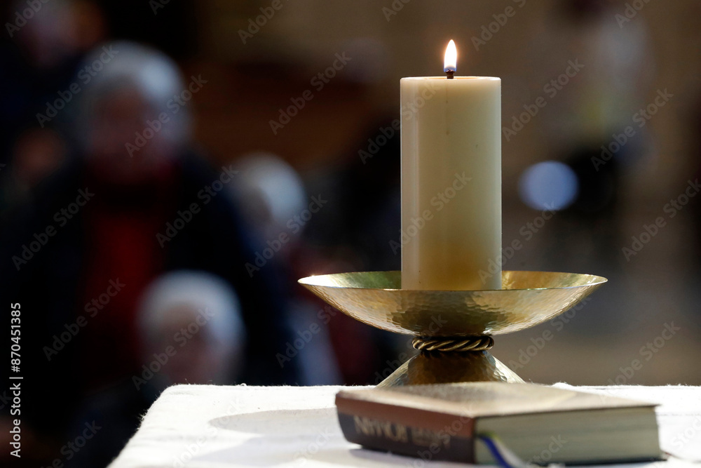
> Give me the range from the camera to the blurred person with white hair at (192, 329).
Around 247 cm.
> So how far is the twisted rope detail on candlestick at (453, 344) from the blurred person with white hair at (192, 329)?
Approximately 151 cm.
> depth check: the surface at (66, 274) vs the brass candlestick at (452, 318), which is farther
Farther: the surface at (66, 274)
